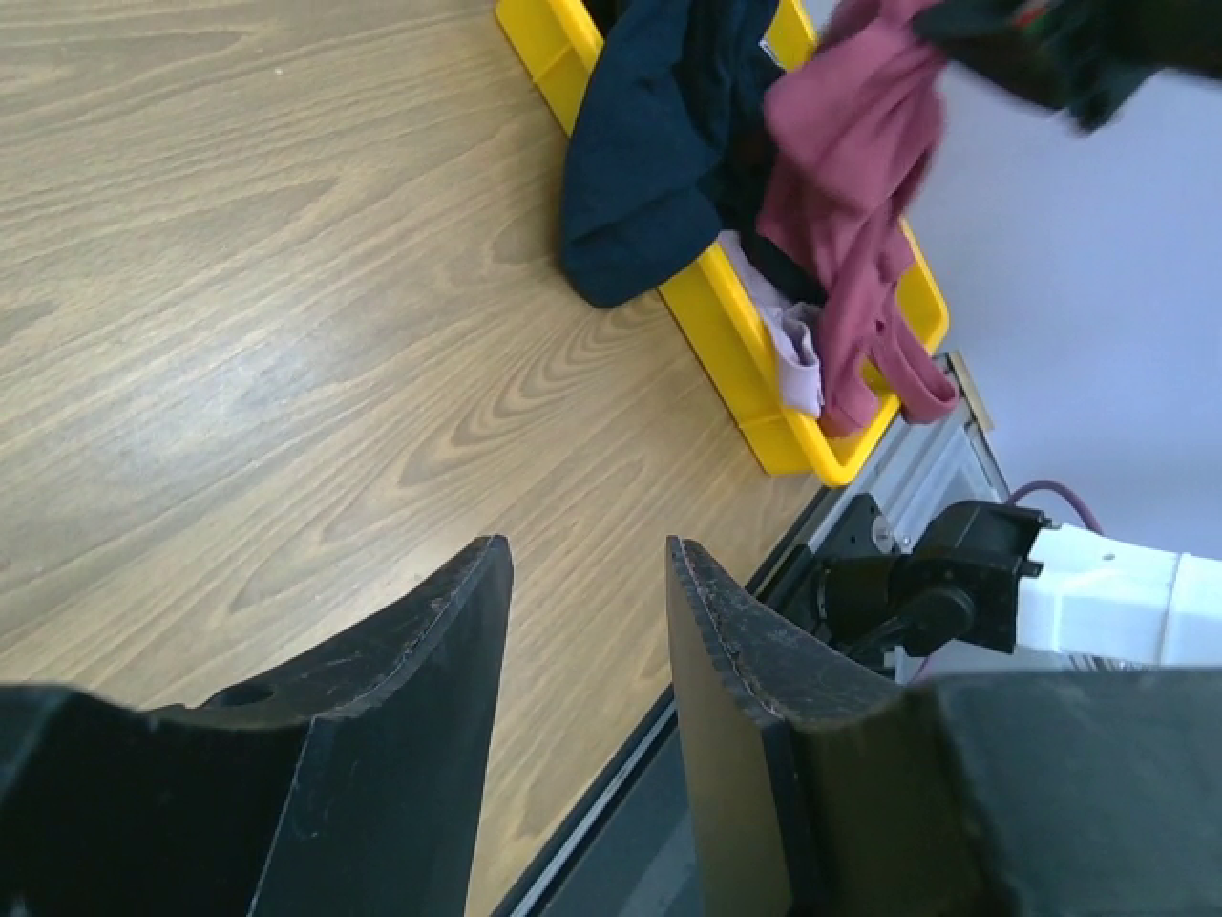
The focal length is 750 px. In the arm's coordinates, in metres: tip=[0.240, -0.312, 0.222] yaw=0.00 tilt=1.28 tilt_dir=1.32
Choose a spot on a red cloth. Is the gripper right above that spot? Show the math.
Red cloth: at (854, 119)
Going straight down, the gripper lands at: (284, 626)
Gap right in the image ≈ 0.215 m
Gap up in the image ≈ 0.263 m
Image right, in the arm's axes = (cos(yaw), sin(yaw)) = (cos(0.00), sin(0.00)) = (1.000, 0.000)
Image up, in the arm's axes = (-sin(yaw), cos(yaw)) = (0.000, 1.000)
Move = gap right × image right + gap up × image up = 0.215 × (1.000, 0.000) + 0.263 × (0.000, 1.000) = (0.215, 0.263) m
Target = tip + move = (0.240, -0.312) + (0.215, 0.263) = (0.455, -0.049) m
Length of the move = √(0.215² + 0.263²) = 0.340 m
Lined up (within 0.02 m)? 0.340 ≥ 0.02, so no
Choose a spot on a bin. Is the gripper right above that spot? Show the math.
Bin: at (554, 33)
Going straight down, the gripper lands at: (284, 626)
Gap right in the image ≈ 0.089 m
Gap up in the image ≈ 0.322 m
Image right, in the arm's axes = (cos(yaw), sin(yaw)) = (cos(0.00), sin(0.00)) = (1.000, 0.000)
Image up, in the arm's axes = (-sin(yaw), cos(yaw)) = (0.000, 1.000)
Move = gap right × image right + gap up × image up = 0.089 × (1.000, 0.000) + 0.322 × (0.000, 1.000) = (0.089, 0.322) m
Target = tip + move = (0.240, -0.312) + (0.089, 0.322) = (0.329, 0.010) m
Length of the move = √(0.089² + 0.322²) = 0.334 m
Lined up (within 0.02 m)? 0.334 ≥ 0.02, so no
